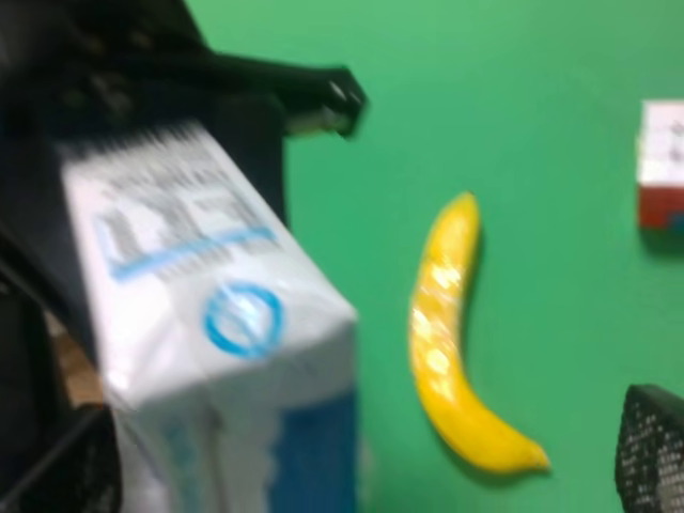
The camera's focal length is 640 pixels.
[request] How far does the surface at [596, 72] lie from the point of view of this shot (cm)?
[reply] 47.1 centimeters
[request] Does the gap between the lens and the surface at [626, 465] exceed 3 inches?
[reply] yes
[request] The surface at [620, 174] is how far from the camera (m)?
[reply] 0.439 meters
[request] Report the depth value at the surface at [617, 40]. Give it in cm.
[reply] 47.6 centimeters
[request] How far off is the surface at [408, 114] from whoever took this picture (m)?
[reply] 0.488 meters
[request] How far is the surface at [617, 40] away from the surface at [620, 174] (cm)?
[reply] 11.0 centimeters
